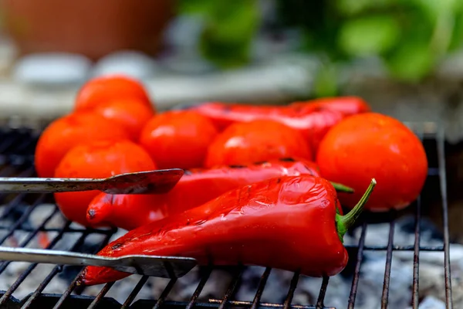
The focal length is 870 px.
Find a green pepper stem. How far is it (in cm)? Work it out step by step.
Location: (353, 212)
Endpoints: (338, 235), (375, 180)
Apparent size = sqrt((375 - 338)**2 + (235 - 180)**2) = 66 px
Physical size ~ 3.8 cm
Depth = focal length * physical size / apparent size = 870 * 3.8 / 66 = 50.1 cm
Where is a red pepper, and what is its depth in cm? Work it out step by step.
Location: (250, 231)
Endpoints: (86, 268), (361, 210)
Apparent size = sqrt((361 - 86)**2 + (268 - 210)**2) = 281 px
Physical size ~ 16.3 cm
Depth = focal length * physical size / apparent size = 870 * 16.3 / 281 = 50.5 cm
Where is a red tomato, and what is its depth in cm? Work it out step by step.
Location: (374, 161)
Endpoints: (323, 138), (424, 183)
Apparent size = sqrt((424 - 323)**2 + (183 - 138)**2) = 111 px
Physical size ~ 7.2 cm
Depth = focal length * physical size / apparent size = 870 * 7.2 / 111 = 56.4 cm
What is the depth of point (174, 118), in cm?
62.6
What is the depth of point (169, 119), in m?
0.62
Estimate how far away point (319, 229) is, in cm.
49.6
